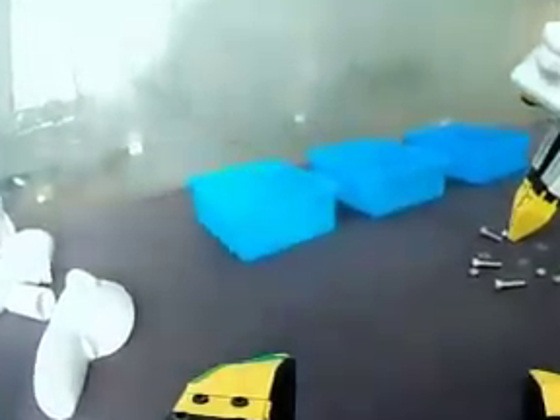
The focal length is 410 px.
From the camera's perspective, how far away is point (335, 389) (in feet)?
0.717

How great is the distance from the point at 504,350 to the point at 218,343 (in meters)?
0.189

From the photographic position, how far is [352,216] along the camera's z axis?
45.8cm

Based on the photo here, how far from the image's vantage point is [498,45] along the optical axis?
853mm

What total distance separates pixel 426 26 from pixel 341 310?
70.1 centimetres

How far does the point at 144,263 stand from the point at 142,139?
0.911ft

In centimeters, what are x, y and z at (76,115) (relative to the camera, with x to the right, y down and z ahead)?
(-32.5, -13.4, 57.2)

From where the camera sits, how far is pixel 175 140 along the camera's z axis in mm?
649

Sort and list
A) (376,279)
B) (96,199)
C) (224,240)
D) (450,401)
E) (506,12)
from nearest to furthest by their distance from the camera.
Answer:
(450,401) → (376,279) → (224,240) → (96,199) → (506,12)

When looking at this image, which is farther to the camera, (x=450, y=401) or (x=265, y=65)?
(x=265, y=65)

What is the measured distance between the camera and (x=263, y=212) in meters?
0.381

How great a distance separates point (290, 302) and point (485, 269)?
16.2 cm

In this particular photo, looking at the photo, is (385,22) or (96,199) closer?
(96,199)

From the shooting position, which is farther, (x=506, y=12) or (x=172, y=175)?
(x=506, y=12)

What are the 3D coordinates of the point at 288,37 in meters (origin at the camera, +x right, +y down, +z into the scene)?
(0.002, -0.290, 0.666)

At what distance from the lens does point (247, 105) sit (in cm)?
67.8

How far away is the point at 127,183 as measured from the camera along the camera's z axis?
2.091ft

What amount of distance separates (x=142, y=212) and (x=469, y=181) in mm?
462

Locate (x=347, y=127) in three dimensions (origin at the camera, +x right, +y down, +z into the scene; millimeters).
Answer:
(124, -156, 763)

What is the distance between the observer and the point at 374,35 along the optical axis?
725 millimetres

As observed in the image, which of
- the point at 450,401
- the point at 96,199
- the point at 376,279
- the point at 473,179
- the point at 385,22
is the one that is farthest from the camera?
the point at 385,22

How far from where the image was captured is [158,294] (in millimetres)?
351

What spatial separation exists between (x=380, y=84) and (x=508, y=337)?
0.634m
